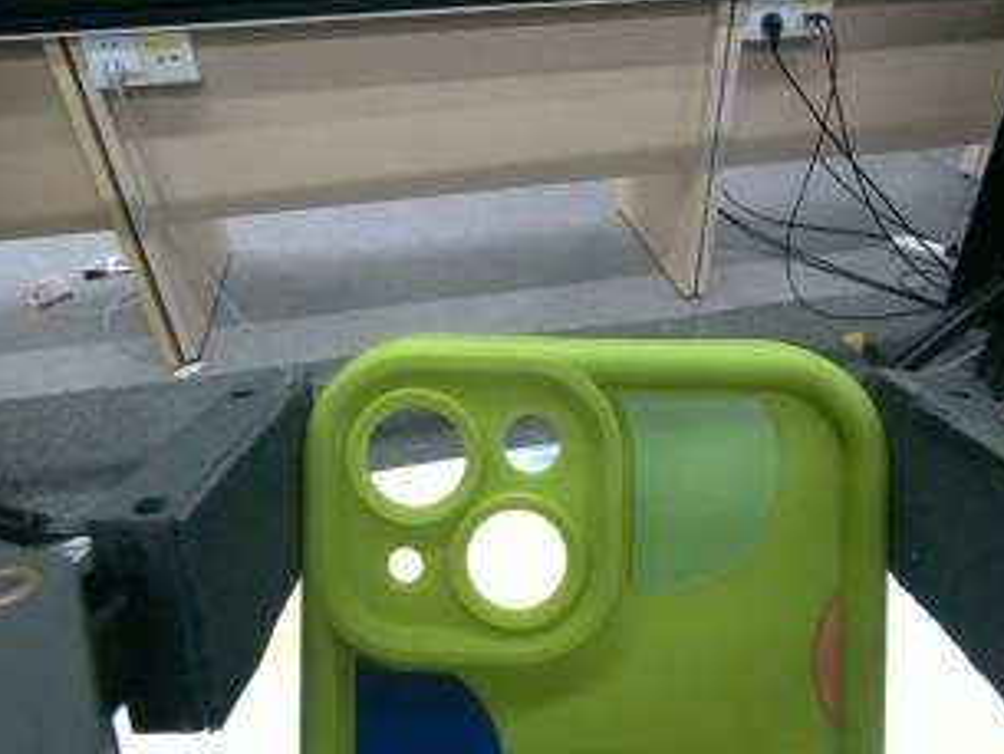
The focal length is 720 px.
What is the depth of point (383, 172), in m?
1.46
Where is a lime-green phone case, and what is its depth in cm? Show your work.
Position in the image: (683, 637)
Endpoints: (304, 544), (883, 544)
Apparent size = 883 - 304 = 579 px
Actual size: about 6.6 cm
Depth = focal length * actual size / apparent size = 720 * 6.6 / 579 = 8.2 cm
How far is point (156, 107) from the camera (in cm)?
129.3
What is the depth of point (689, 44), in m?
1.39
